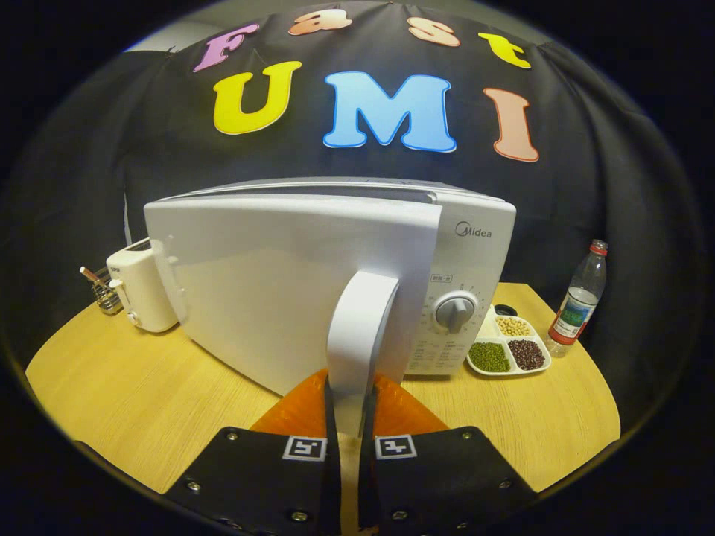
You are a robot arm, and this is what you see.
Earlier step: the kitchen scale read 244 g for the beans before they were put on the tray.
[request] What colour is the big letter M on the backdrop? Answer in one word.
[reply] Blue
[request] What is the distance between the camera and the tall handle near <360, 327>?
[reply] 93 mm
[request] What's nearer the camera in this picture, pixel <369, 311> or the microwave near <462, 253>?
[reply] Pixel <369, 311>
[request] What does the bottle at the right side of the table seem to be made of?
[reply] Clear plastic
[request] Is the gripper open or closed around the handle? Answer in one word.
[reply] Closed
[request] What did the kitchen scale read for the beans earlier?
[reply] The scale read 244 g for the beans.
